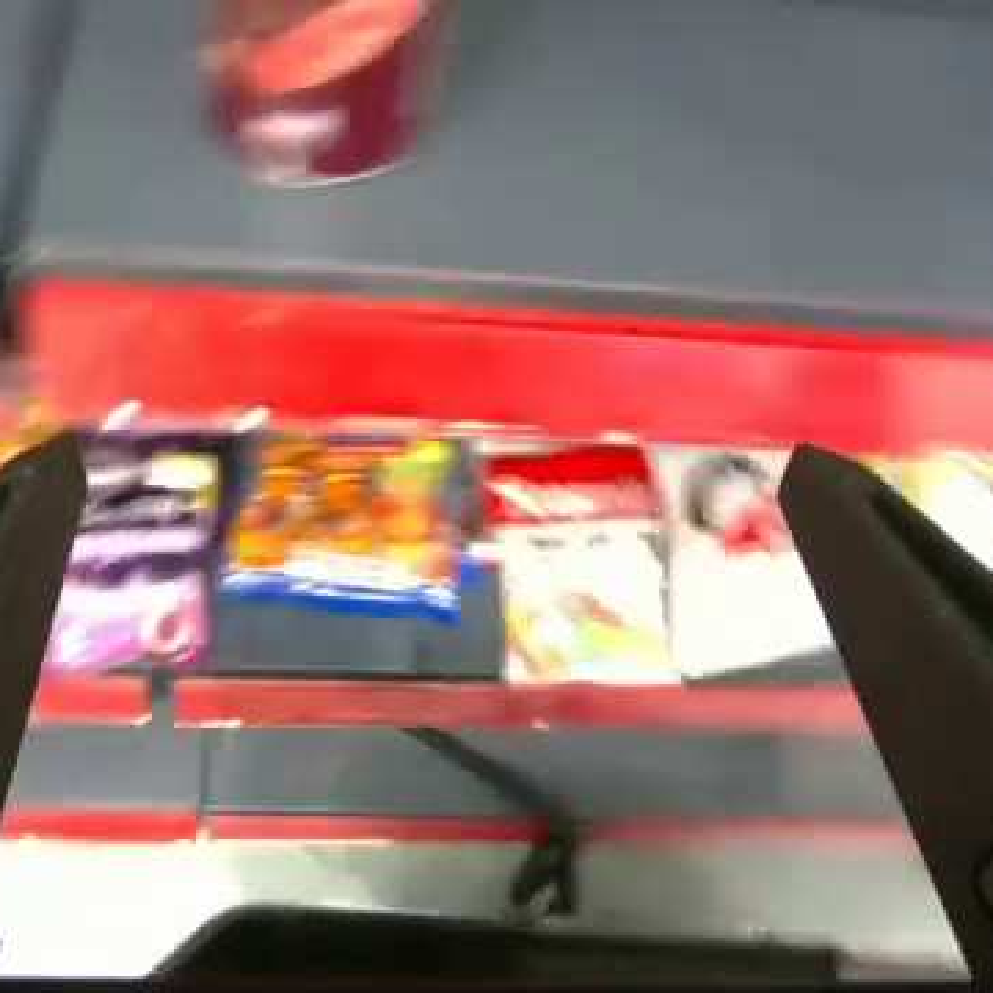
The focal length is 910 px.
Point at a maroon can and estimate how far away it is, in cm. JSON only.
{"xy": [321, 67], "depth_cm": 21.5}
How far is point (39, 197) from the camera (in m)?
0.235
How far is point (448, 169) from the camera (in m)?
0.256
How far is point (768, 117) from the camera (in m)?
0.284
